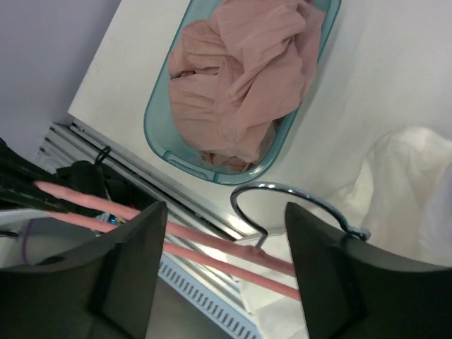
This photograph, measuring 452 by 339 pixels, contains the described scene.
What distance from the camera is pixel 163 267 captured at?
20.47 inches

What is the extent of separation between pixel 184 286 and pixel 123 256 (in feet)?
1.471

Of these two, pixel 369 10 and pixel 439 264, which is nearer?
pixel 439 264

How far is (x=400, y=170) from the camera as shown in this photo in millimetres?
397

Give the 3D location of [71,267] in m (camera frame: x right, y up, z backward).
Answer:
(-0.038, -0.023, -0.066)

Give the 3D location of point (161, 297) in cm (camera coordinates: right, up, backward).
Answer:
(-12.8, -23.6, -51.9)

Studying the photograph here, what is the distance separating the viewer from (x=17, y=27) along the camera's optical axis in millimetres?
558

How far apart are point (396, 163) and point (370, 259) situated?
0.388 meters

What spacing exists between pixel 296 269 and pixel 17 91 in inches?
28.77

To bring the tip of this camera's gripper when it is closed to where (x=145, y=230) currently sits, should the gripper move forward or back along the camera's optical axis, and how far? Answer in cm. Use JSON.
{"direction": "back", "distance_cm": 3.7}

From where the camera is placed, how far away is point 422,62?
406 mm

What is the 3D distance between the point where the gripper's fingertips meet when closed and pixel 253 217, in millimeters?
328

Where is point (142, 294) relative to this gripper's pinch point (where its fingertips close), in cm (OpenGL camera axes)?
(-3.2, -2.9, 4.1)

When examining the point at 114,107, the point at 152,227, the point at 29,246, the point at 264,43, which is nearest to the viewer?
the point at 152,227

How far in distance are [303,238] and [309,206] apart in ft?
1.110

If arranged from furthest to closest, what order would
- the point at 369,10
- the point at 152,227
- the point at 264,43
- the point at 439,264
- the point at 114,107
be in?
the point at 114,107, the point at 369,10, the point at 439,264, the point at 264,43, the point at 152,227

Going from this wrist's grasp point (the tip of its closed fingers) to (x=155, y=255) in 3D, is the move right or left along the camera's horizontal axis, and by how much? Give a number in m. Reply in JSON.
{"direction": "left", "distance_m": 0.032}

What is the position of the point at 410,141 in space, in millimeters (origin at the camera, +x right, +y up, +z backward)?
(263, 46, -398)

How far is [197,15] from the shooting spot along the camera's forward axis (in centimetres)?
48.2

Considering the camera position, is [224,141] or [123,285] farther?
[224,141]

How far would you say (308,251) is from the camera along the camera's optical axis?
109 mm

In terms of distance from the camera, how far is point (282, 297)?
431mm

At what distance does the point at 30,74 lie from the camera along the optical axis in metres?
0.615

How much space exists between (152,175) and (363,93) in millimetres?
420

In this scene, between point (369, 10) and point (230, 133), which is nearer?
point (230, 133)

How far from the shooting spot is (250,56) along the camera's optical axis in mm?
320

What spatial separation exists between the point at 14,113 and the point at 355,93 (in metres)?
0.716
